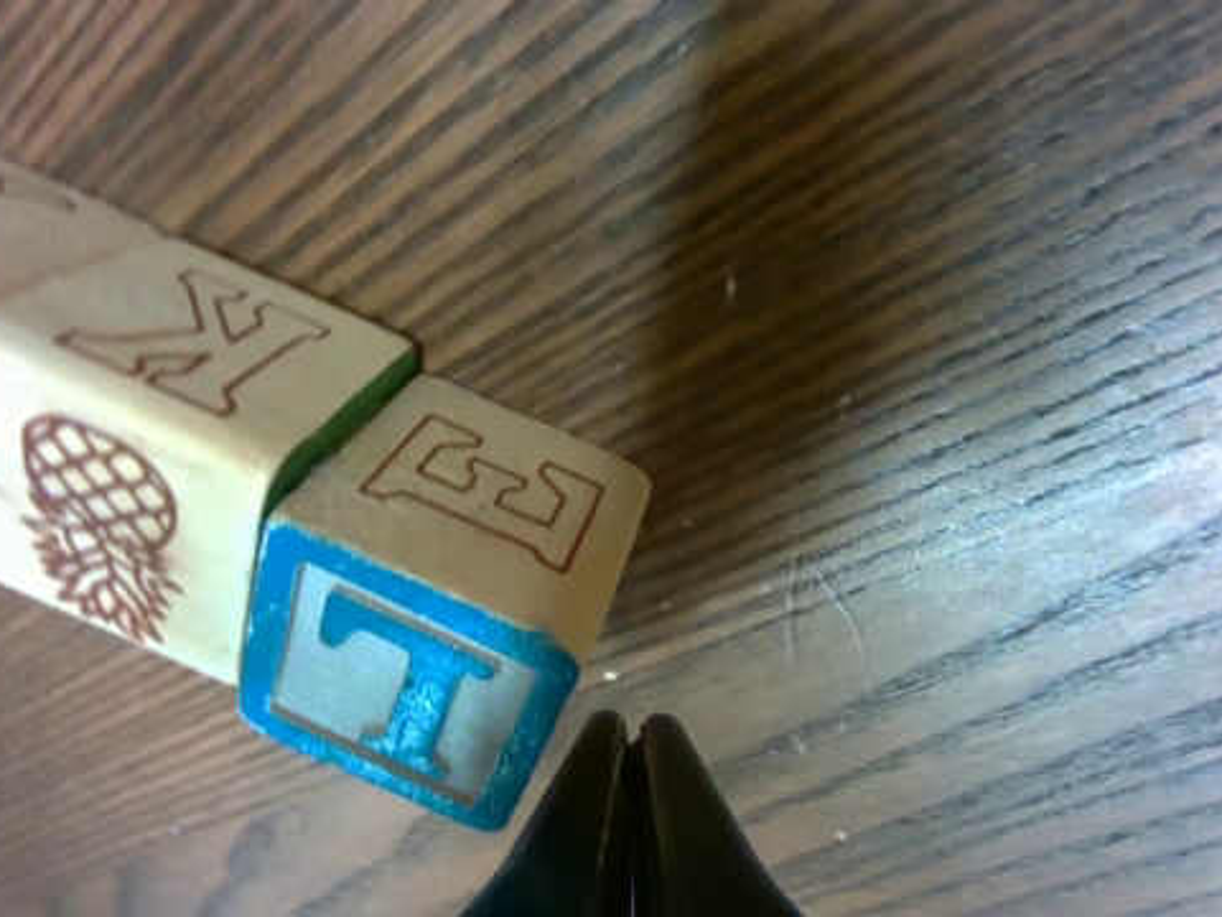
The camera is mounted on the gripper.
Prompt: open gripper how much for the blue-faced block?
Response: 3.1 cm

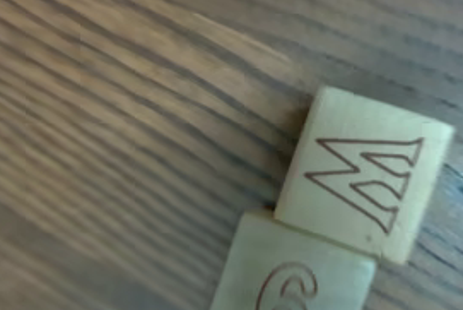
Prompt: open gripper how much for the pale block at pixel <371, 149>?
Response: 2.9 cm

